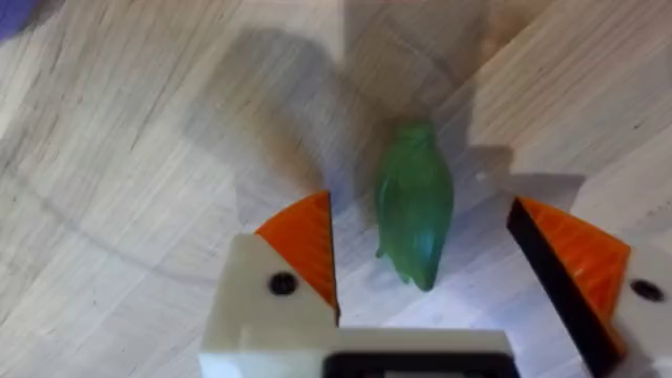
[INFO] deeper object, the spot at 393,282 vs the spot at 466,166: the spot at 393,282
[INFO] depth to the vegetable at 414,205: 0.180 m
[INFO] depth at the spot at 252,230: 0.209 m
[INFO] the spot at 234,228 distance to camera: 0.208 m
